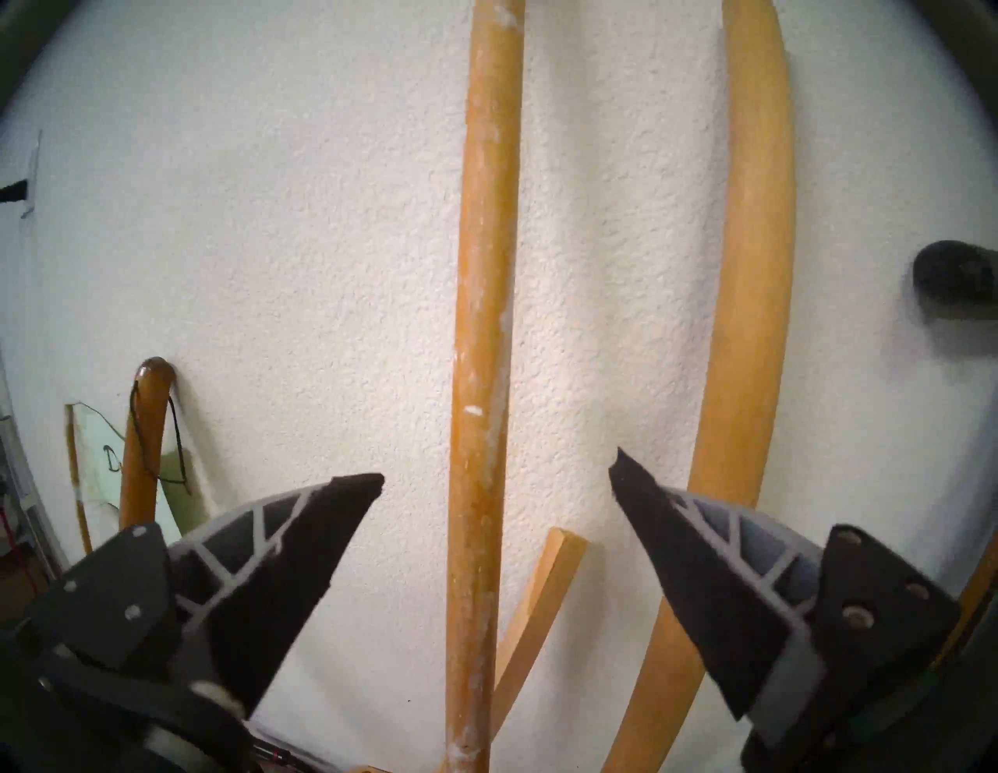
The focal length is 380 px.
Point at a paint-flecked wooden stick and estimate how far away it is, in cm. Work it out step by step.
Position in the image: (486, 245)
Endpoints: (452, 384), (508, 387)
Size in the image = √((508 − 452)² + (387 − 384)²) = 56 px
Physical size ≈ 2.2 cm
Distance = focal length × physical size ÷ size in the image = 380 × 2.2 ÷ 56 = 14.9 cm
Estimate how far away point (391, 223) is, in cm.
22.3
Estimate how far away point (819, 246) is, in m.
0.177
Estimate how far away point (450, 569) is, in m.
0.161
